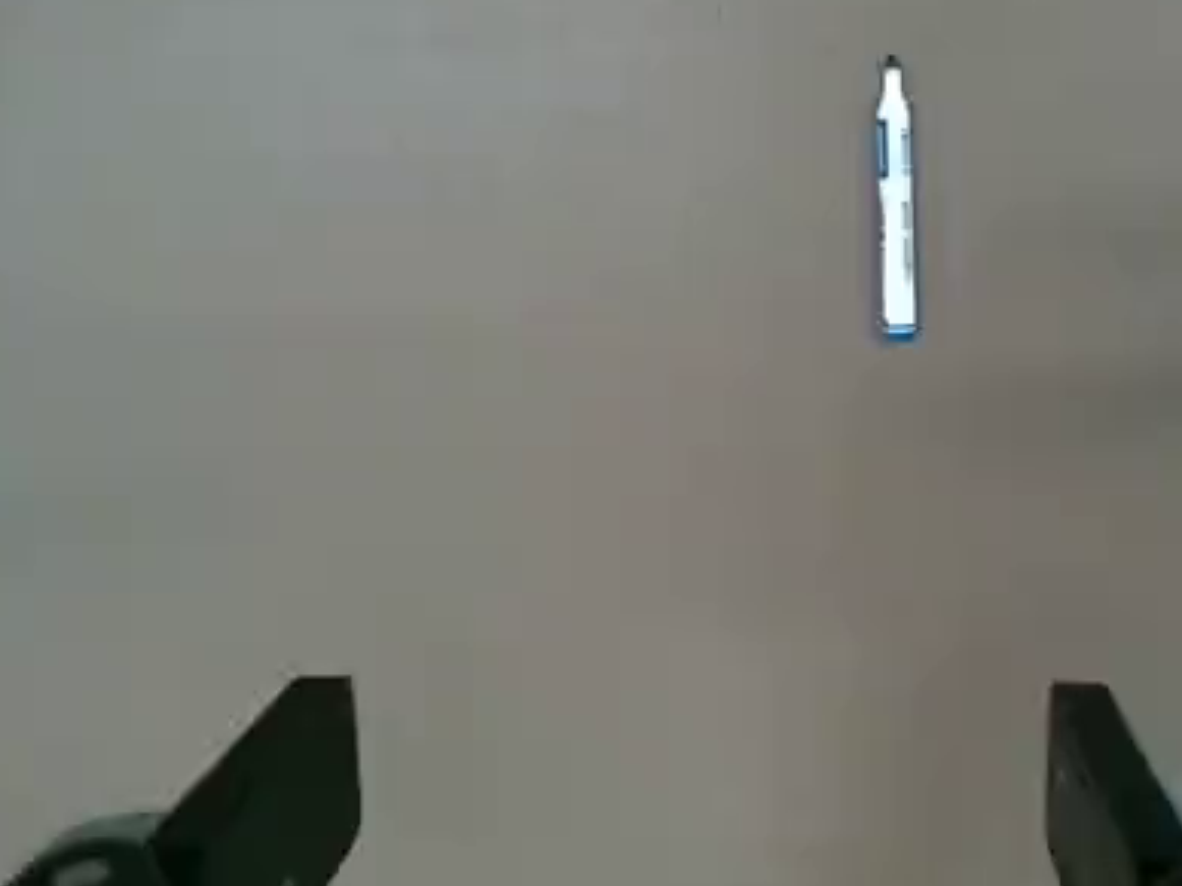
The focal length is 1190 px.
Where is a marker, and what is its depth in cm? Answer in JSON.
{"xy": [893, 108], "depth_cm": 56.6}
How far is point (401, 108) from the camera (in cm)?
58.3
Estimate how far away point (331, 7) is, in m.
0.58
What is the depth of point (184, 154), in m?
0.59
